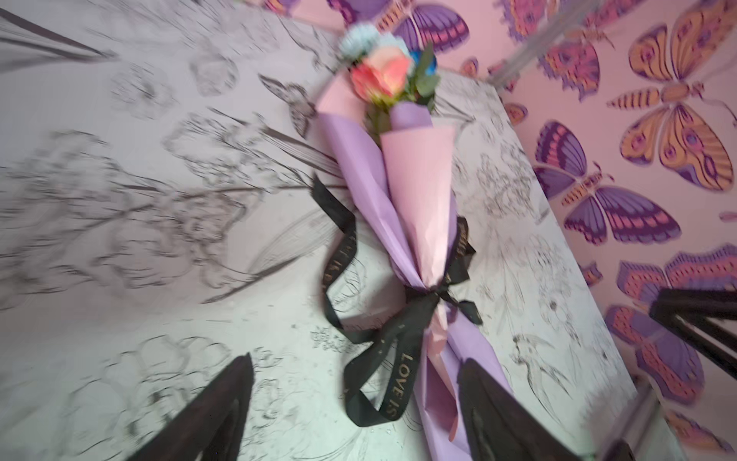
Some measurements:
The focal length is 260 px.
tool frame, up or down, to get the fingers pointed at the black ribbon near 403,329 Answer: down
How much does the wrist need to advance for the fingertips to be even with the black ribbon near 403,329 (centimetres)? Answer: 12.6
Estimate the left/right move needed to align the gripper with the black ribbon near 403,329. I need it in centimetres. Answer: right: 5.2
